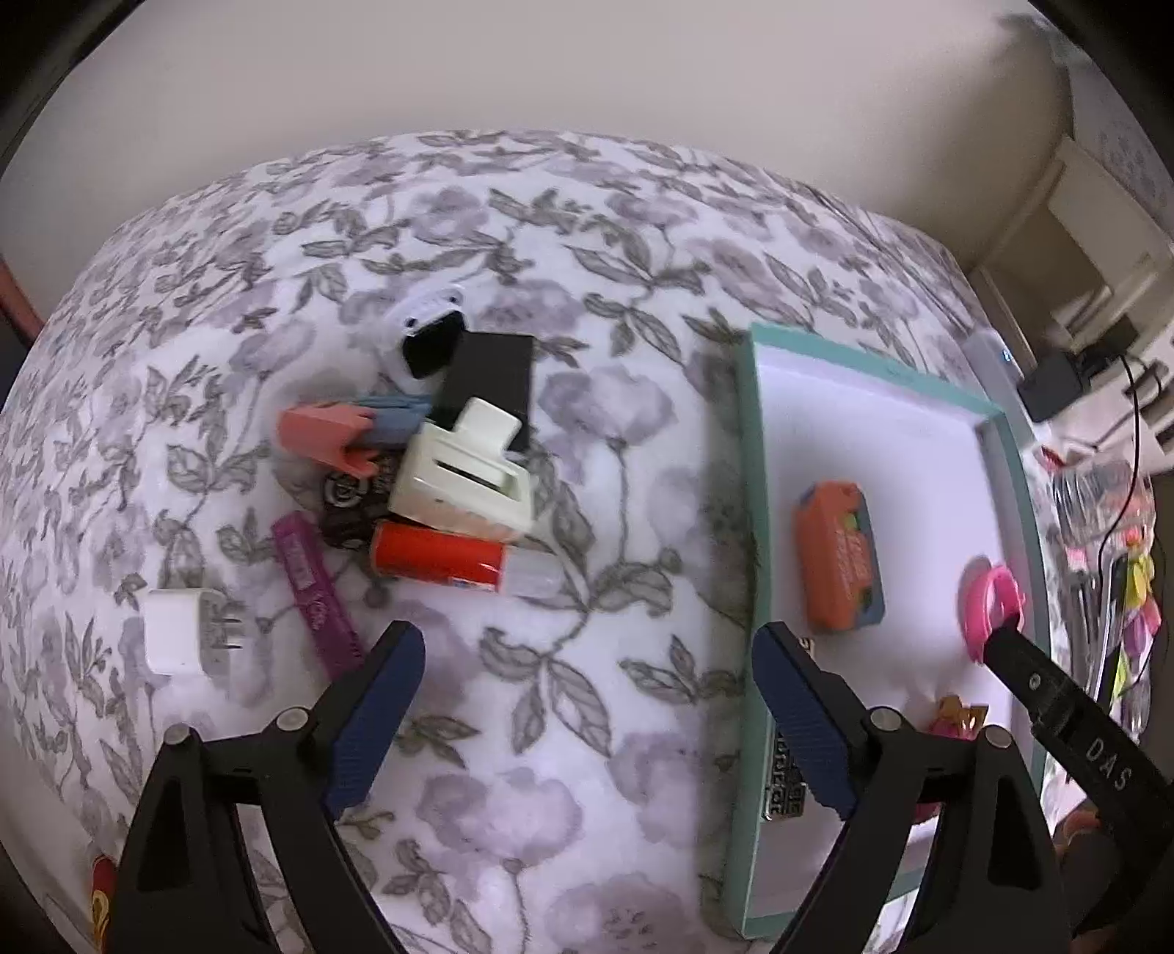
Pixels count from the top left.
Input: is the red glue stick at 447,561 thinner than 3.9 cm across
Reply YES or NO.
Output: YES.
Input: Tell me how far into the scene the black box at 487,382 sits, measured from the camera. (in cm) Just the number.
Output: 18.7
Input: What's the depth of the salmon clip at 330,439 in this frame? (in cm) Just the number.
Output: 14.8
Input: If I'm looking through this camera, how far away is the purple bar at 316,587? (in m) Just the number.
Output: 0.165
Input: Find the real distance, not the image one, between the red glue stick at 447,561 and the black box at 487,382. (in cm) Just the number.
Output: 7.8
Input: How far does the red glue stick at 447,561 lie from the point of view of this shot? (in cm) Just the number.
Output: 16.3
